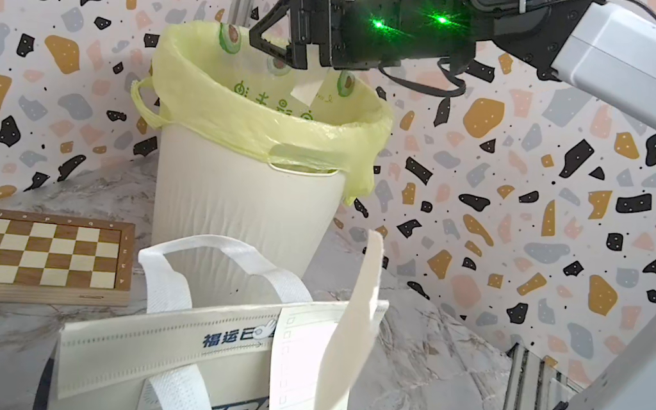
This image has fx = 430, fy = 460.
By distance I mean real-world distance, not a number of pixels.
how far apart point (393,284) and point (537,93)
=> 0.367 meters
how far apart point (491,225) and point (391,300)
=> 0.205 meters
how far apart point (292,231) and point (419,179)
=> 0.345 meters
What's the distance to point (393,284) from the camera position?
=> 0.768 meters
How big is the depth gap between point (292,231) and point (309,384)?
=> 0.217 meters
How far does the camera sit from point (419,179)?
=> 0.766 meters
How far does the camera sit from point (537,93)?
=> 0.650 meters
